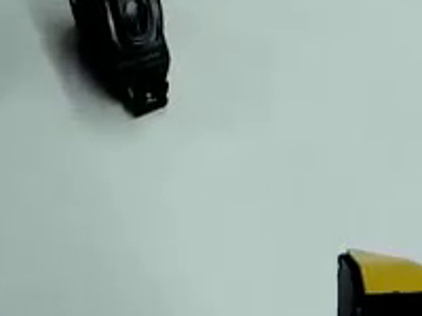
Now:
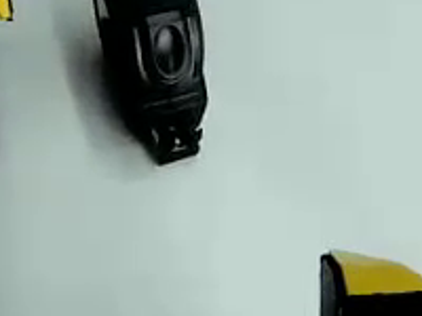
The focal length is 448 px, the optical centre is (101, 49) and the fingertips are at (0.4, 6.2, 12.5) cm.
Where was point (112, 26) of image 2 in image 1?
[86, 5]
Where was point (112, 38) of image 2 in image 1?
[86, 16]
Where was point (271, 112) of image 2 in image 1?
[226, 70]
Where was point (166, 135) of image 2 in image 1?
[139, 91]
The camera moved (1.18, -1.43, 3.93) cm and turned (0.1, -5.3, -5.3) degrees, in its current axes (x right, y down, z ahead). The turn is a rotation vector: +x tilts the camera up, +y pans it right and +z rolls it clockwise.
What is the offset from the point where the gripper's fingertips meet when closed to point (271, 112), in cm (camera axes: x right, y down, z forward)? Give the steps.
Same point in image 1: (226, 70)
Lens distortion: too large to triangulate
Depth by eye ≈ 24.6 cm
Right of the camera ≈ 9.9 cm
Down from the camera ≈ 3.7 cm
From the fingertips = (right, down, depth) - fingertips = (9.9, 3.7, 24.6) - (0.4, 6.2, 12.5) = (9.5, -2.5, 12.1) cm
Between the fingers? no
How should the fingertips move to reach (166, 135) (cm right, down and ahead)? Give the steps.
Same point in image 1: (139, 91)
Lens distortion: small
Corrected for the turn = (139, 91) rotated by (-0.1, 5.3, 5.3) degrees = (177, 98)
Parallax in y = 98 - 135 = -37 px
Pixels from centre = 98 - 49 = 49 px
Depth = (focal length · move down - pixels from centre · move ahead) / parallax = (448 · (-1.43) - 49 · 3.93) / (-37) = (-640.64 - 192.57) / (-37) = -833.21 / (-37) = 22.5 cm
Right of the camera ≈ 3.4 cm
Down from the camera ≈ 4.4 cm
From the fingertips = (right, down, depth) - fingertips = (3.4, 4.4, 22.5) - (0.4, 6.2, 12.5) = (3.0, -1.8, 10.0) cm
Between the fingers? no
